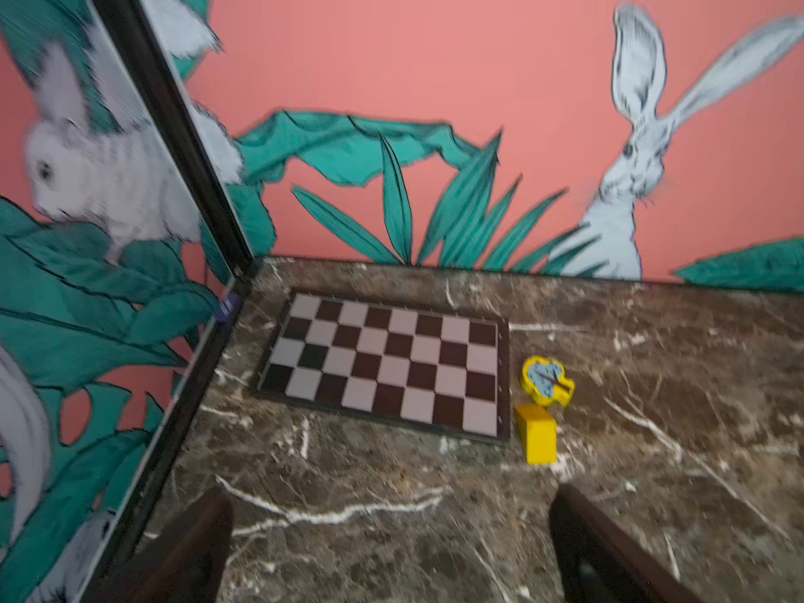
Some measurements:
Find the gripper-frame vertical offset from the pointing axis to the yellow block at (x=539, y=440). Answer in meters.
The gripper should go 0.186 meters down.
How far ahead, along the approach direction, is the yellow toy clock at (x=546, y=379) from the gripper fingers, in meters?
I'd say 0.259 meters.
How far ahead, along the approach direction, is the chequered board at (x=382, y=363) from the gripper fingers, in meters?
I'd say 0.268 meters.
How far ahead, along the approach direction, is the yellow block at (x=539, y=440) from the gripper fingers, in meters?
I'd say 0.198 meters.
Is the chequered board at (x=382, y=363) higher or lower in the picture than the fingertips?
The chequered board at (x=382, y=363) is higher in the picture.
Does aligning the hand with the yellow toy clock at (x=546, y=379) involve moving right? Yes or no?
yes
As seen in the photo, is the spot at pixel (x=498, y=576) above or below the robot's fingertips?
The spot at pixel (x=498, y=576) appears below the robot's fingertips in the photo.
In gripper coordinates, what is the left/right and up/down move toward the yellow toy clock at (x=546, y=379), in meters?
Go 0.178 meters right and 0.161 meters down.
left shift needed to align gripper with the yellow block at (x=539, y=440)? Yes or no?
no
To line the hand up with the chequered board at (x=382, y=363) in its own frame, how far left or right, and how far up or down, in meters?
It's 0.008 meters left and 0.147 meters down.
